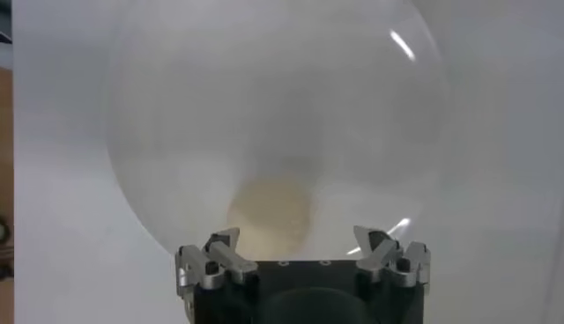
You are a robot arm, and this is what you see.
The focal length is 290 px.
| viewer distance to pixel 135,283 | 28cm. |
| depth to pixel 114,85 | 24cm. |
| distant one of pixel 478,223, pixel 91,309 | Pixel 478,223. |
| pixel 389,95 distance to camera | 28cm. |
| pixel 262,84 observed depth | 27cm. |
